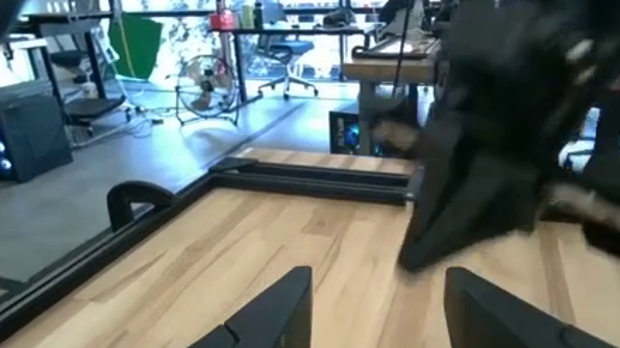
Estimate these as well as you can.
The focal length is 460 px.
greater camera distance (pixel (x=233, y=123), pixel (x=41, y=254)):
Pixel (x=233, y=123).
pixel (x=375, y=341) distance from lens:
38 centimeters.
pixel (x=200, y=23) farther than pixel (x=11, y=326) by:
391 centimeters.
